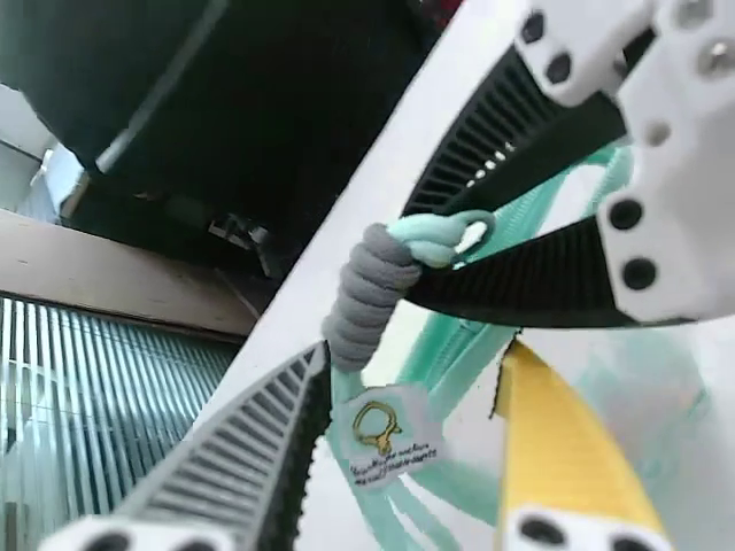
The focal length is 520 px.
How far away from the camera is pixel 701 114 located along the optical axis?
3.06 inches

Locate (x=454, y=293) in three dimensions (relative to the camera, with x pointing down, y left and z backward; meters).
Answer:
(0.004, -0.022, -0.134)

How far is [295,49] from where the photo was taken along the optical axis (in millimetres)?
635

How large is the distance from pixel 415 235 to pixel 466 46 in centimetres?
44.9

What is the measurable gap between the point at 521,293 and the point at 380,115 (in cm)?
70.4

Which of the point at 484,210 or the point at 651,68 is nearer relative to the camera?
the point at 651,68

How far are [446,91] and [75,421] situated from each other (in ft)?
2.575

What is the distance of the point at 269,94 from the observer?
2.143 feet

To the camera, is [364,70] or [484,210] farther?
[364,70]

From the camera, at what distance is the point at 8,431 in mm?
782

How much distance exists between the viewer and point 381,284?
140 mm

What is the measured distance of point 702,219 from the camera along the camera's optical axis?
0.084 m

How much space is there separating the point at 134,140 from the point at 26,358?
1.732 feet

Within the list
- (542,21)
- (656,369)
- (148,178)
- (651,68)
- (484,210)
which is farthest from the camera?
(148,178)

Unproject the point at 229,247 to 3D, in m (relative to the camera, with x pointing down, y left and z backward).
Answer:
(-0.086, 0.410, -1.528)

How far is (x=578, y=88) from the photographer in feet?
0.354

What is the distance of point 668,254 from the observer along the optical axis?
9.1cm
